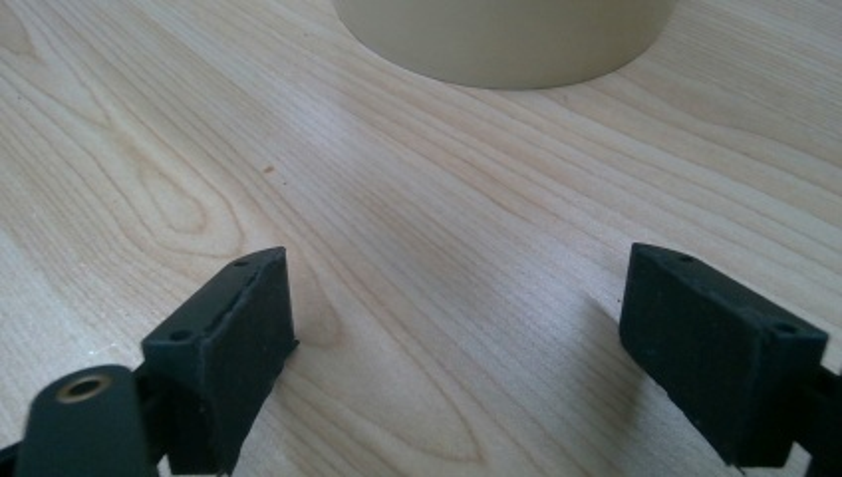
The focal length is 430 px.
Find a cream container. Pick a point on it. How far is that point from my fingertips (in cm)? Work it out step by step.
Where the fingertips would meet: at (454, 263), depth ≈ 11.2 cm
Cream container: at (507, 38), depth ≈ 12.7 cm
Forward = object depth − fingertip depth = 12.7 − 11.2 = 1.5 cm
Right of the fingertips ≈ 1.7 cm
Down from the fingertips ≈ -6.6 cm
Distance = √(forward² + right² + down²) = √(1.5² + 1.7² + (-6.6)²) = 7.0 cm
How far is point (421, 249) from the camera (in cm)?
11.3
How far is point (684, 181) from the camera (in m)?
0.12
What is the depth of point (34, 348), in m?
0.10
